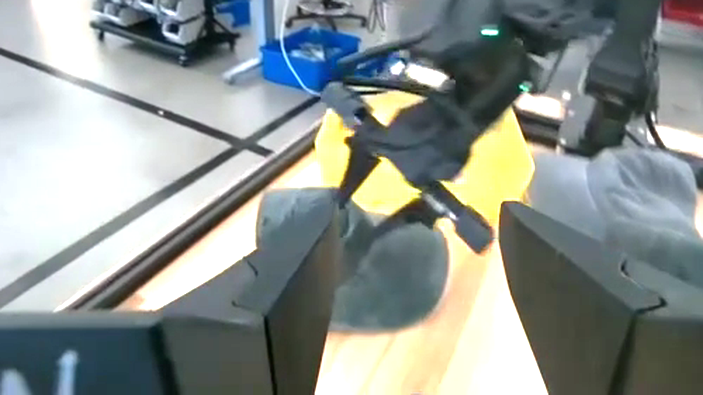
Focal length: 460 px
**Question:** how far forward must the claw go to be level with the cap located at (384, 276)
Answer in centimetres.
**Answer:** ~25.1 cm

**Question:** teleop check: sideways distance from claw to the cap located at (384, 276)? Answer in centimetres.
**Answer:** left: 0.8 cm

